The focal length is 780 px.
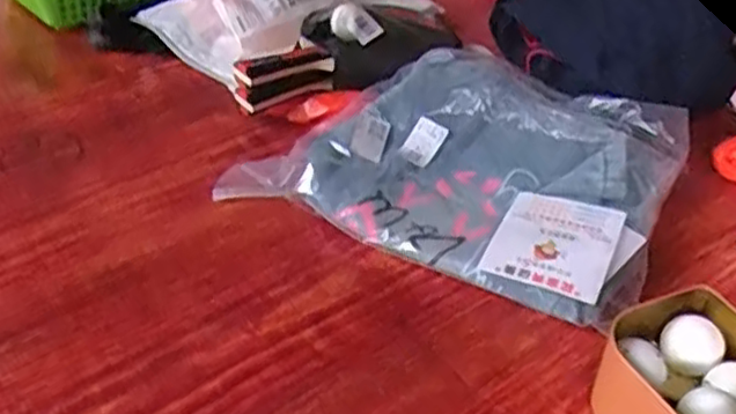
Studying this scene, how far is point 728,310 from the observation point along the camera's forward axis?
0.519 m

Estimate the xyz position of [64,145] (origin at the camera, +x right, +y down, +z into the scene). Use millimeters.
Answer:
(-301, -61, 774)

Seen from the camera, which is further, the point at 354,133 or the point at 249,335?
the point at 354,133

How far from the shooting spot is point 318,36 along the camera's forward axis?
82.6 centimetres

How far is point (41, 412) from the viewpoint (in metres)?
0.508

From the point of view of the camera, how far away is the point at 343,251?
2.107 ft

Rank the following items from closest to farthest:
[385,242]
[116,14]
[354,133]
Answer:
[385,242], [354,133], [116,14]

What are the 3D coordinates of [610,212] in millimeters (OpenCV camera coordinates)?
(197, 4, 636)

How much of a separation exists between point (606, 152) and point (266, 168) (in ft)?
0.989

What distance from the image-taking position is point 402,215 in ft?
2.130

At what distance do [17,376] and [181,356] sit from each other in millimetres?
110

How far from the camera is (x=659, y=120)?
28.77 inches

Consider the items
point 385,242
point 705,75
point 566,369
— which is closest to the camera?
point 566,369

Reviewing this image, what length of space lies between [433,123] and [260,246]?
0.646 ft

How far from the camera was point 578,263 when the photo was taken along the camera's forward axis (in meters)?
0.592

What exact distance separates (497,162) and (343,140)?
14.0 cm

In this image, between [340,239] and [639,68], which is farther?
[639,68]

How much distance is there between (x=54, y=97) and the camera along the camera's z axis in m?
0.871

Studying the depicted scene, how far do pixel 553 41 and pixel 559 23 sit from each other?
1.9cm

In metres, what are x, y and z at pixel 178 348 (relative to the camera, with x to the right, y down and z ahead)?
(-0.134, 0.100, 0.551)

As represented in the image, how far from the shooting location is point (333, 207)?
2.138ft

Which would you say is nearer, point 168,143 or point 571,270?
point 571,270

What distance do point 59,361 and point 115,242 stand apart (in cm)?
13.3
